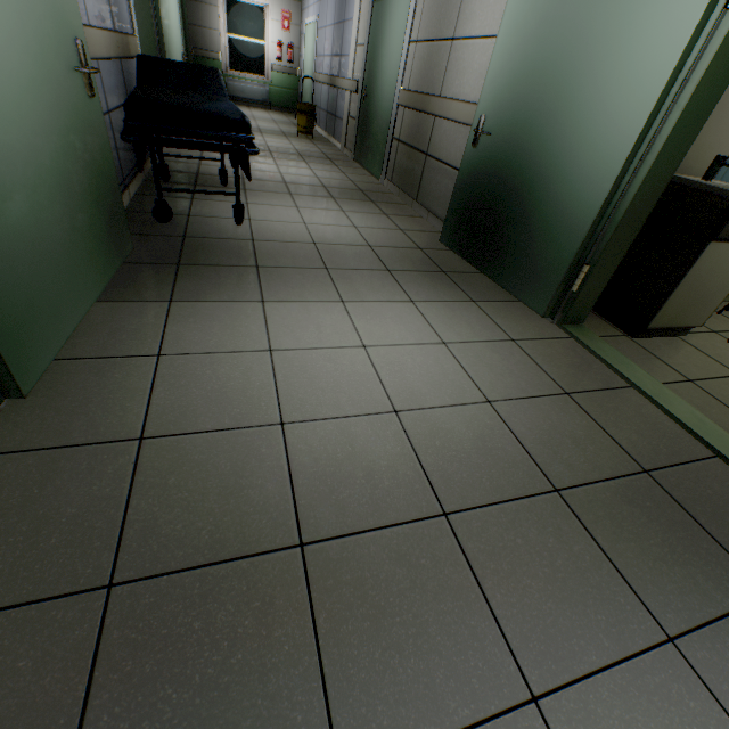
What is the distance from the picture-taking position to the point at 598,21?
6.63 feet

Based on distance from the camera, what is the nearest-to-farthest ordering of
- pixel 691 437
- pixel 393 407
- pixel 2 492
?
1. pixel 2 492
2. pixel 393 407
3. pixel 691 437

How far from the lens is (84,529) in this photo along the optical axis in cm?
105

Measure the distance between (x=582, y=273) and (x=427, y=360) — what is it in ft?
4.06

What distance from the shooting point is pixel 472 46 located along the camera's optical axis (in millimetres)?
3314

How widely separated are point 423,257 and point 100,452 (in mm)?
2745

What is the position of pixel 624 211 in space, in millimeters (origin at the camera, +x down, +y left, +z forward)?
(-879, -1494, 2092)

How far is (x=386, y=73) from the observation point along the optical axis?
5.06 meters

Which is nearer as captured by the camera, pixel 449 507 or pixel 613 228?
pixel 449 507

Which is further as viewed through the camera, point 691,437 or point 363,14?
point 363,14

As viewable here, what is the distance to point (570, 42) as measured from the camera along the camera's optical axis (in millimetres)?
2180

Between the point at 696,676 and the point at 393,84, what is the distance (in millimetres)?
6034

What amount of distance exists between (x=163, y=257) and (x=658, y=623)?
3014mm

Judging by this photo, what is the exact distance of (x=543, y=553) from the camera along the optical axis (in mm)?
1219

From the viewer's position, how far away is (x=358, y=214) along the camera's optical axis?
3.97 metres

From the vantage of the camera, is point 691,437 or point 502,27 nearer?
point 691,437

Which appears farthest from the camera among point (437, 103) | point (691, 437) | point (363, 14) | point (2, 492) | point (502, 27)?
point (363, 14)

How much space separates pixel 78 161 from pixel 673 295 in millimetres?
3467

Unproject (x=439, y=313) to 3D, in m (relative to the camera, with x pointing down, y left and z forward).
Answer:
(-0.34, -0.50, 2.45)

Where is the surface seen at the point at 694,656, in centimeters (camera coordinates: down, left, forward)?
(84, -94, 104)

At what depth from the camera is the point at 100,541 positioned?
1033mm

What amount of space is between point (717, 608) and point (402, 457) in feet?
3.59

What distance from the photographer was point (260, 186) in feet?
13.9
